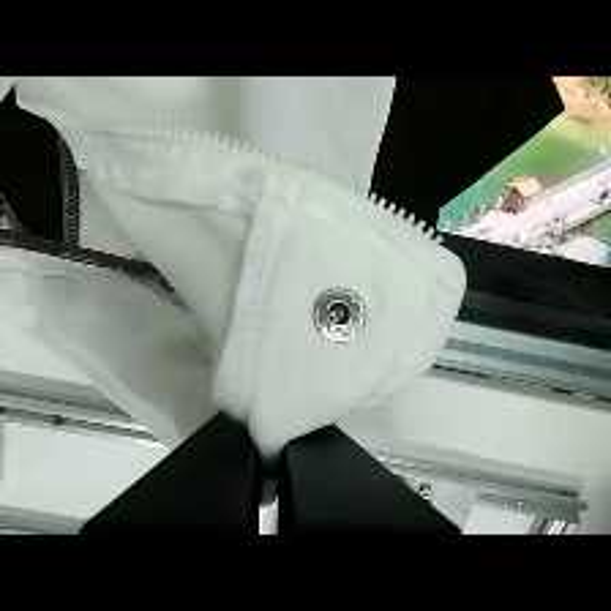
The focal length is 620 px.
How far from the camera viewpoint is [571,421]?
0.481 metres

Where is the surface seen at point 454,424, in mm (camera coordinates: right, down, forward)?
(146, 66, 482)

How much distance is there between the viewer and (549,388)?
1.544 feet

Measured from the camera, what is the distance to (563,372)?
465mm

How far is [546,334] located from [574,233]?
7.4 centimetres

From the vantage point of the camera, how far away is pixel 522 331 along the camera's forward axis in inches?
17.80

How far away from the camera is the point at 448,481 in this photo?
19.68 inches

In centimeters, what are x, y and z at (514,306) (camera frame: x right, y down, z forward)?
(17.7, -2.3, 44.6)

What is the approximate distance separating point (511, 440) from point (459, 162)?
22.2 cm

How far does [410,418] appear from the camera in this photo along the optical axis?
0.482 meters

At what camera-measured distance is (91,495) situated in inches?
20.69

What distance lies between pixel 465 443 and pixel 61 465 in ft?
1.063

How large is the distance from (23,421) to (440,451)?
32.9 centimetres

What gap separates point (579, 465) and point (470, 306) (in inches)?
6.69

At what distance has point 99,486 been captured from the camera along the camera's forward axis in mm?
521

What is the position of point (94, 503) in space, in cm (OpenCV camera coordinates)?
(-14.5, 13.9, 53.0)

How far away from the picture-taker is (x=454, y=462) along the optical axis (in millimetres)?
496

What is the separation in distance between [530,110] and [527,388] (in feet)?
0.655
